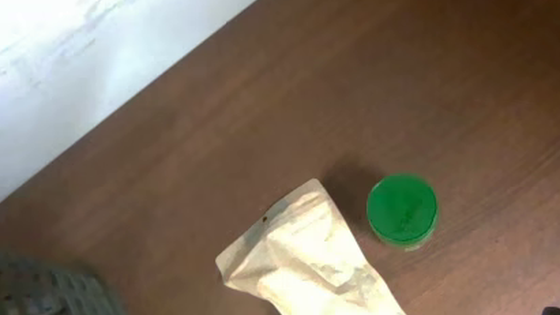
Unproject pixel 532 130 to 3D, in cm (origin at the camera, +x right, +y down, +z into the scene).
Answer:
(28.0, -3.0, 47.1)

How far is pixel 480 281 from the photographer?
0.442 meters

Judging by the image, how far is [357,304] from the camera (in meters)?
0.439

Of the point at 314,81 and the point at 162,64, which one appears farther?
the point at 162,64

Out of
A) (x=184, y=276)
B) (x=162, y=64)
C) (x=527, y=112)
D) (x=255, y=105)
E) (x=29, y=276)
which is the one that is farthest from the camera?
(x=162, y=64)

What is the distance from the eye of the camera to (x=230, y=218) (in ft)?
1.786

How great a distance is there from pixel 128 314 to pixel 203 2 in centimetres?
40.4

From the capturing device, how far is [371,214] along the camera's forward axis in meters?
0.413

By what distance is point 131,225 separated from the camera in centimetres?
58.3

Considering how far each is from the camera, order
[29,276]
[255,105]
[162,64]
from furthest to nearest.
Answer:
1. [162,64]
2. [255,105]
3. [29,276]

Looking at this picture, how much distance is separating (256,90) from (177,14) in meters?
0.138

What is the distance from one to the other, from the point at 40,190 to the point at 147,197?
175 mm

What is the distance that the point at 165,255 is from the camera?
0.556 metres

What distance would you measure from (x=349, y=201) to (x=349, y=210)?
0.037 feet

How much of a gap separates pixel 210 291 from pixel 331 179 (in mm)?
195

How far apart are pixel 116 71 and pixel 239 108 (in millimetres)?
167

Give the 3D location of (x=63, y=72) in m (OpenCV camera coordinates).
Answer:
(-0.259, -0.101, 0.550)

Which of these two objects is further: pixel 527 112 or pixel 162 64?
pixel 162 64

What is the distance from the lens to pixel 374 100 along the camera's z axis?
53.7cm

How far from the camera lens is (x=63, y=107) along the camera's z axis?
23.25 inches

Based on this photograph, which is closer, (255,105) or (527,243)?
(527,243)

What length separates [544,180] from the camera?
1.483ft

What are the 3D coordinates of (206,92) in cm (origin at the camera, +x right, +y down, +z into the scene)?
(-9.8, -8.8, 61.1)
